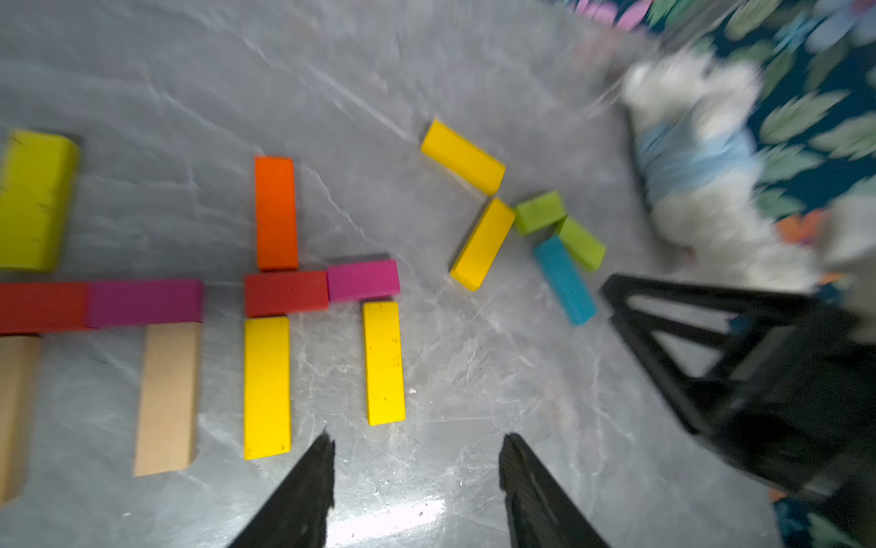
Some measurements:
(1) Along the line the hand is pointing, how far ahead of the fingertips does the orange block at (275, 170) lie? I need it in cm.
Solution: 20.1
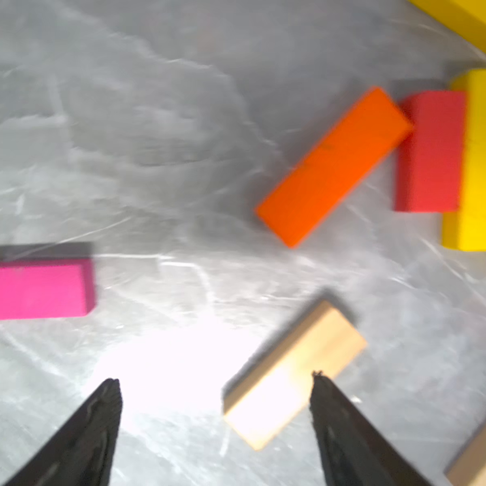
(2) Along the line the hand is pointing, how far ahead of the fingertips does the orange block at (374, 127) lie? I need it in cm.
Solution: 9.2
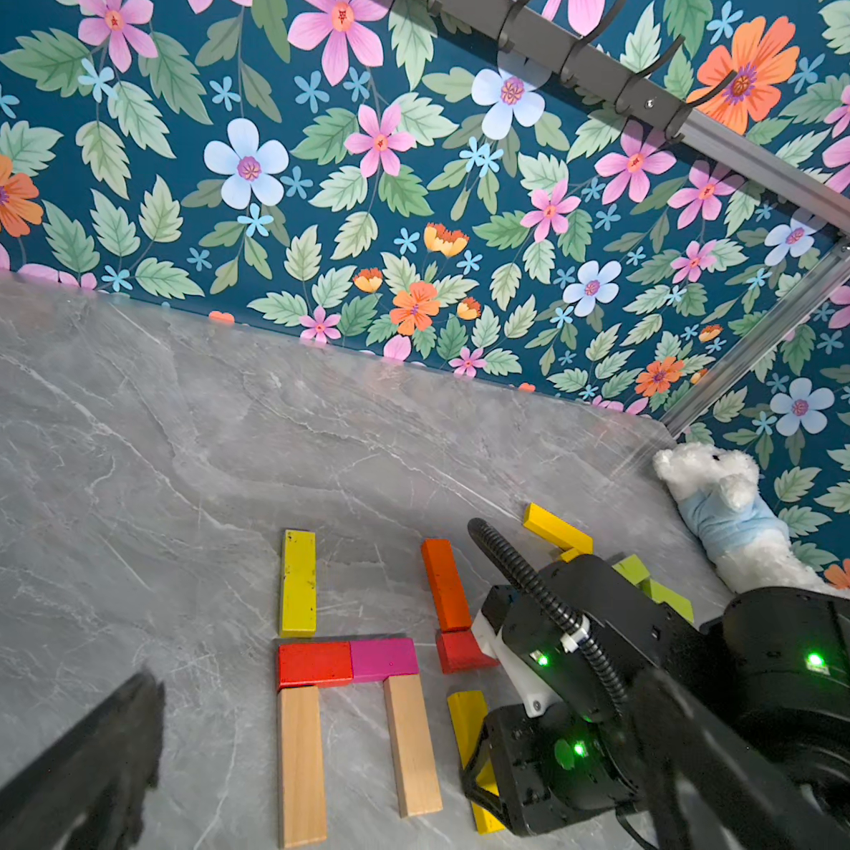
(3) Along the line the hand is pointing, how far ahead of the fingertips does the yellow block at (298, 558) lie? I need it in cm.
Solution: 27.7
